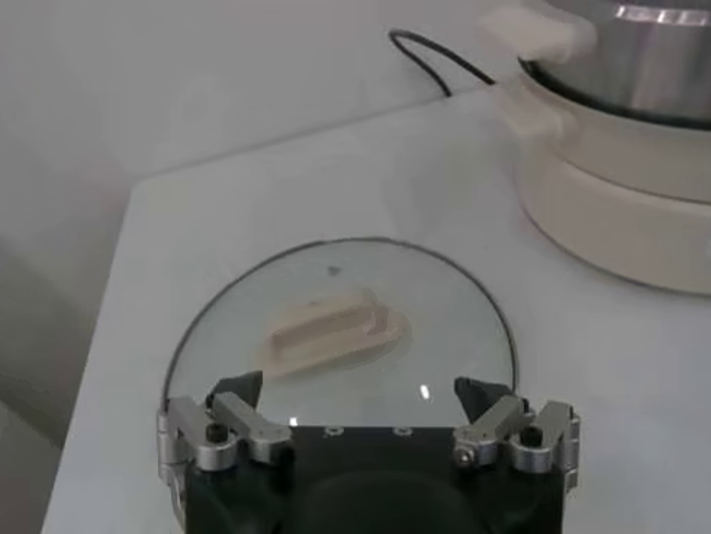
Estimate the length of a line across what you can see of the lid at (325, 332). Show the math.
True size: about 26.9 cm
Opposite edges: (190, 332), (507, 332)
Apparent size = 507 - 190 = 317 px
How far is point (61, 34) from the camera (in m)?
0.52
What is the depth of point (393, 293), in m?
0.42
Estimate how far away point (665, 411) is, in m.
0.31
